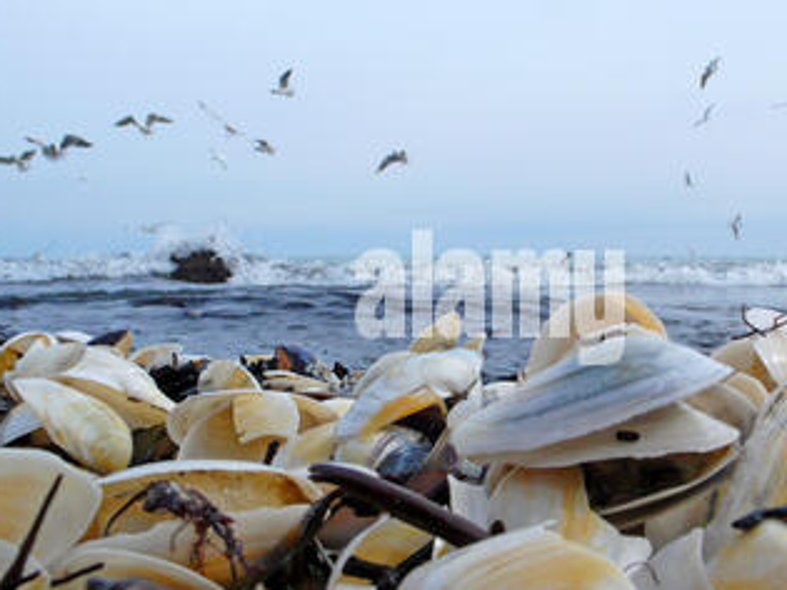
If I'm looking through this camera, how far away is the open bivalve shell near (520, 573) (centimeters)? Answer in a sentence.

Measured from the camera, the open bivalve shell near (520, 573) is 26 cm away.

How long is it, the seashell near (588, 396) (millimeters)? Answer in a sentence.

The estimated length of the seashell near (588, 396) is 74 mm.

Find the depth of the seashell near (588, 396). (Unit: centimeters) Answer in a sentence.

From the lens, the seashell near (588, 396) is about 32 cm away.

